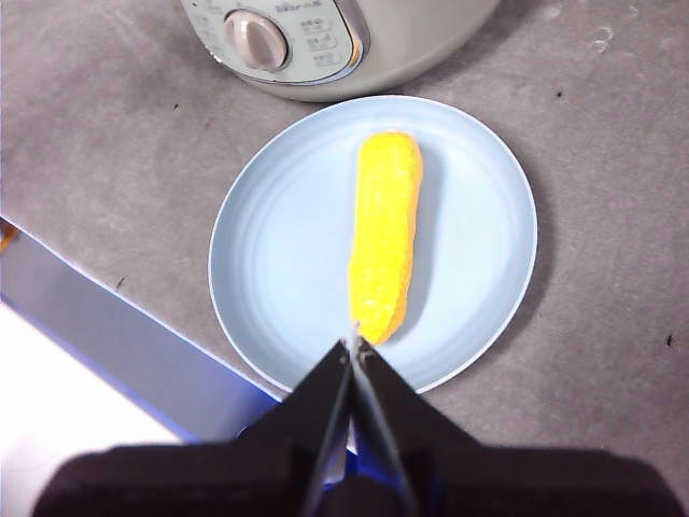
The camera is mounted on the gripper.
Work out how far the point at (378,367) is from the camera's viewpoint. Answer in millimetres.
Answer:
It's about 110 mm away.
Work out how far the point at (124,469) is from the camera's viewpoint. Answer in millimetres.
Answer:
It's about 54 mm away.
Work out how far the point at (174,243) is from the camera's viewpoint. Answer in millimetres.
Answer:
It's about 357 mm away.
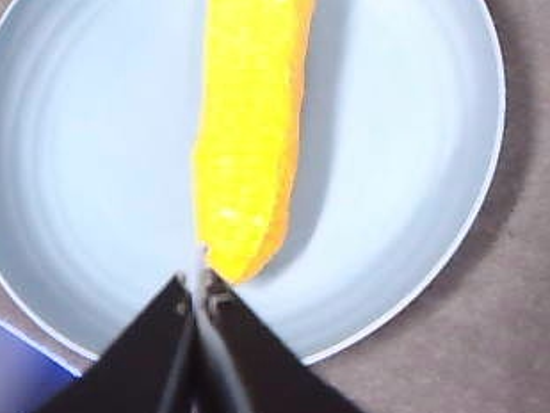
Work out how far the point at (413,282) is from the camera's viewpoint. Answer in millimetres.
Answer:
It's about 261 mm away.
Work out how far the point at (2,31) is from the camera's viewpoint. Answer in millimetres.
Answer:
It's about 315 mm away.
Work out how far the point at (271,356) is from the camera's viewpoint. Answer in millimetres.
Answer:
It's about 102 mm away.
